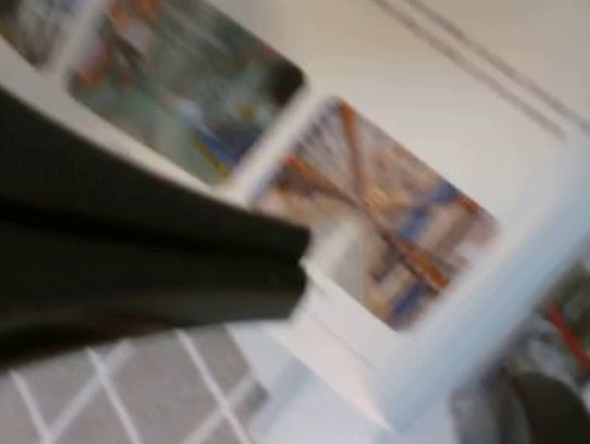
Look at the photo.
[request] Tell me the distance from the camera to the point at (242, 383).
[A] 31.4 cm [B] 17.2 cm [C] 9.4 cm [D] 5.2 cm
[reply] A
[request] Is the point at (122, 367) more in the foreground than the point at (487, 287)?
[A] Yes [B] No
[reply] B
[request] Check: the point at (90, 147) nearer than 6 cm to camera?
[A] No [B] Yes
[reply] A
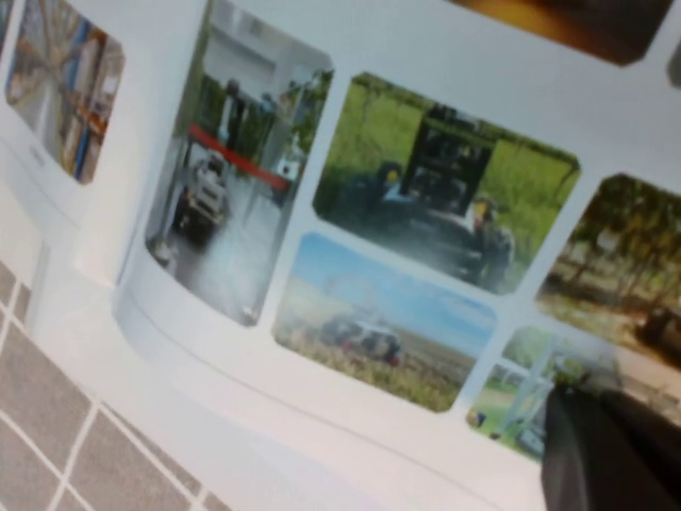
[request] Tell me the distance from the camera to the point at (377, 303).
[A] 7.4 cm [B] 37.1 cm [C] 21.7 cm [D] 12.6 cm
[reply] D
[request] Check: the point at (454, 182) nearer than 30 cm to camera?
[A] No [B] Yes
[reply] B
